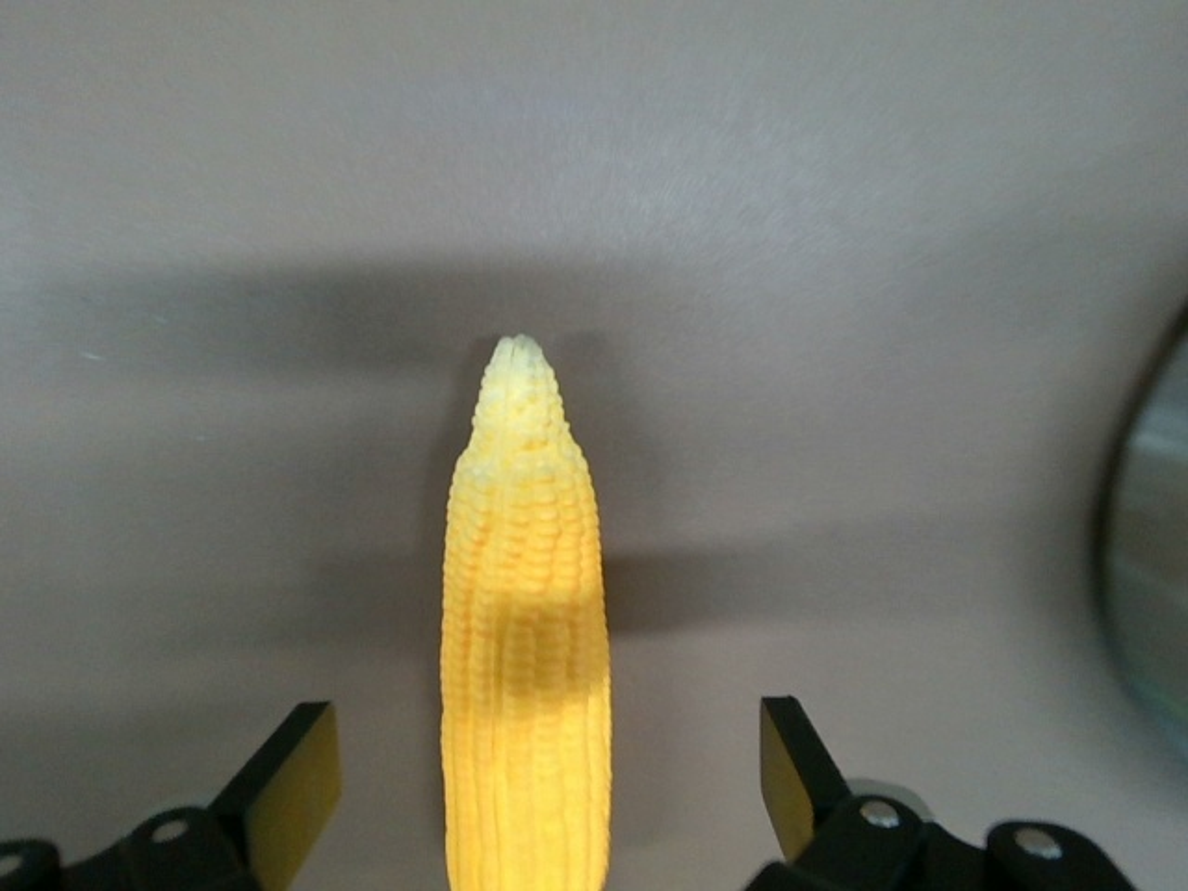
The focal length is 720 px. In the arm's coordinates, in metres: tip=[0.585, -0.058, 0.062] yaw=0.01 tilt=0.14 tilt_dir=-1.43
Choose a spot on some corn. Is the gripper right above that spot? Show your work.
Corn: at (526, 650)
Where the gripper would land: (553, 668)
Error right in the picture ≈ -0.007 m
Error up in the picture ≈ 0.006 m
Picture right, in the arm's axes = (cos(yaw), sin(yaw)) = (cos(0.01), sin(0.01)) = (1.000, 0.010)
Picture up, in the arm's axes = (-sin(yaw), cos(yaw)) = (-0.010, 1.000)
Move = error right · picture right + error up · picture up = -0.007 · (1.000, 0.010) + 0.006 · (-0.010, 1.000) = (-0.007, 0.006) m
Target = tip + move = (0.585, -0.058) + (-0.007, 0.006) = (0.578, -0.052) m
Distance to move = √((-0.007)² + 0.006²) = 0.009 m
Lined up (within 0.02 m)? 0.009 < 0.02, so yes
